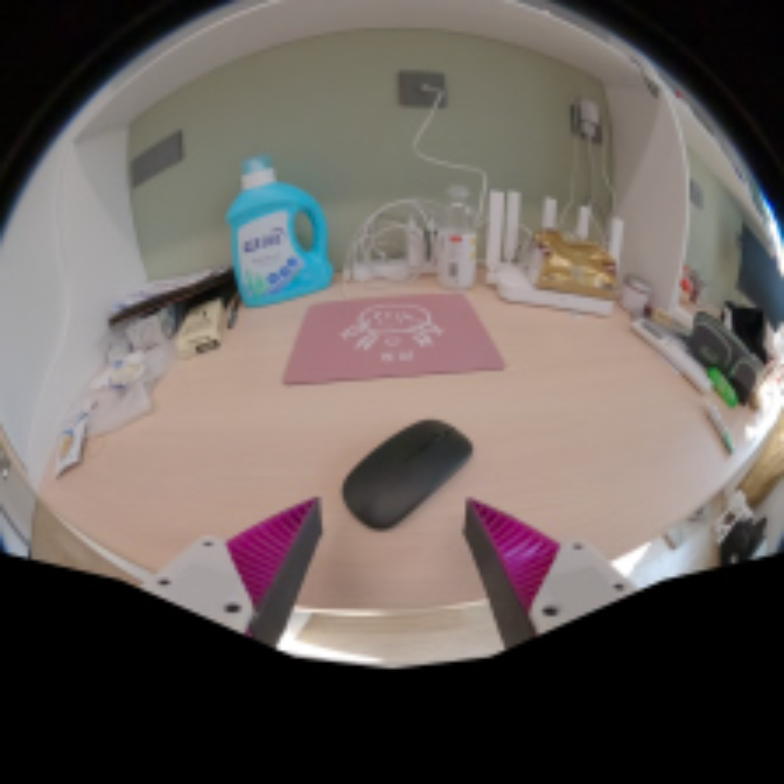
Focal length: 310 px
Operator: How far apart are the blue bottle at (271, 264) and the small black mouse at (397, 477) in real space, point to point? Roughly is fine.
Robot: About 43 cm.
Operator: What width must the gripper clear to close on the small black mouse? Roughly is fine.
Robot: About 5 cm.
